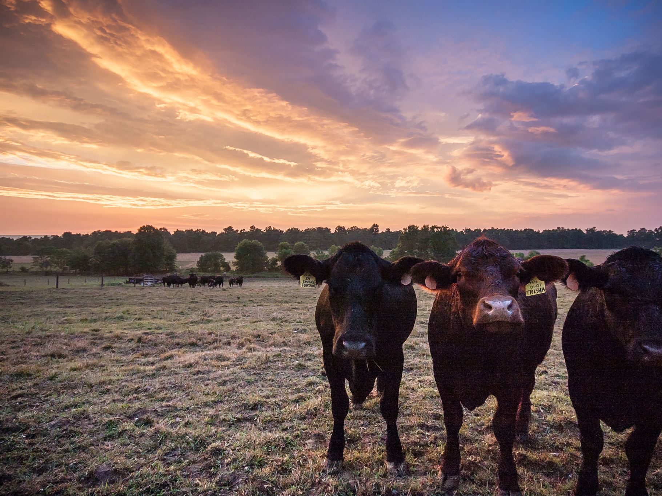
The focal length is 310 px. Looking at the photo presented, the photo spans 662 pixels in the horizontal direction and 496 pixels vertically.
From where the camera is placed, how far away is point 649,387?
3.17 metres

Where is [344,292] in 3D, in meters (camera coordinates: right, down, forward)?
(0.17, 0.55, 3.71)

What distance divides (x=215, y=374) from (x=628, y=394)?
24.4 feet

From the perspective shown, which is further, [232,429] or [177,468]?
[232,429]

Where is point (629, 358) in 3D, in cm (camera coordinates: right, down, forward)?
(297, 111, 293)

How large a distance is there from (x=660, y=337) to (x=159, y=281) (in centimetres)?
5043

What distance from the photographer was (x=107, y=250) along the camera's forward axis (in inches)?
2442

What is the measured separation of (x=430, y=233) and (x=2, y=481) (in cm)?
5483

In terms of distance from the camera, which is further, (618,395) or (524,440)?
(524,440)

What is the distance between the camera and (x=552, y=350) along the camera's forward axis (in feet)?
29.0

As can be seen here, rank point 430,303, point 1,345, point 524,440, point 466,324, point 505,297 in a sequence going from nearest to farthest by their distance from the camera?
1. point 505,297
2. point 466,324
3. point 524,440
4. point 1,345
5. point 430,303

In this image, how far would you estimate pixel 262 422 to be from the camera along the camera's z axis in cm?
508

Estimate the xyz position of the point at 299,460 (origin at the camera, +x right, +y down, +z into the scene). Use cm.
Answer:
(-41, 282, 407)

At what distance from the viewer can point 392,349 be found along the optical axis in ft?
13.8

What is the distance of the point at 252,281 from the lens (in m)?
49.3

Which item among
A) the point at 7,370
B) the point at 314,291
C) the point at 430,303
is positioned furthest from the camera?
the point at 314,291

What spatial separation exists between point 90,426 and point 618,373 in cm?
740

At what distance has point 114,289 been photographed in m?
31.5

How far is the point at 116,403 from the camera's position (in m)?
5.86

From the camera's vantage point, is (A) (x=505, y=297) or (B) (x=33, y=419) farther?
(B) (x=33, y=419)

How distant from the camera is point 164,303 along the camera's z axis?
70.4 feet

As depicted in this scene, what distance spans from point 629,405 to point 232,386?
6403mm

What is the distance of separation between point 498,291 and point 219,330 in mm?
11066
